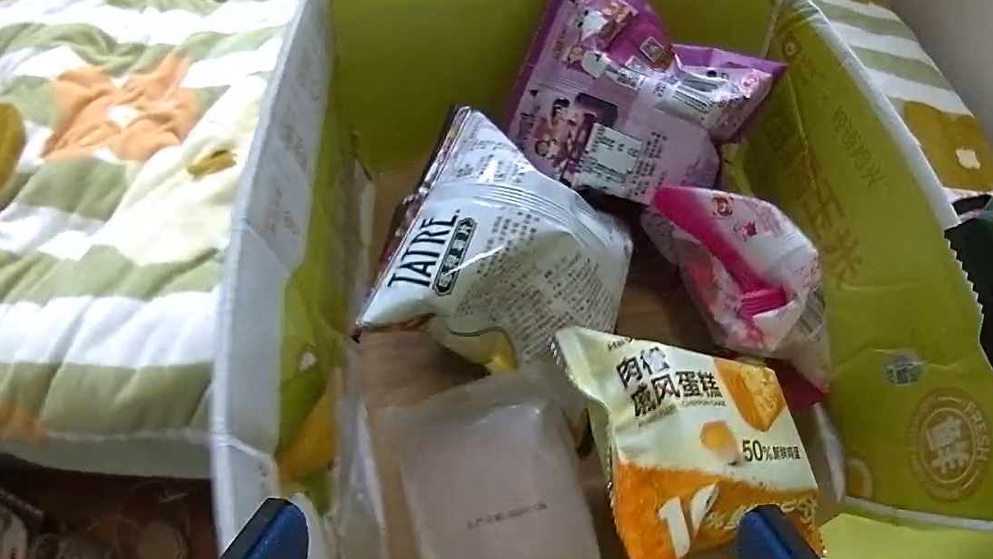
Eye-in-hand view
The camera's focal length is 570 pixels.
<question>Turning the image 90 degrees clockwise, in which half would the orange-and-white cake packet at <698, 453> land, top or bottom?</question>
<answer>bottom</answer>
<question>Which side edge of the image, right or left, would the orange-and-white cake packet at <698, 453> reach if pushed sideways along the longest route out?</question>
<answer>left</answer>
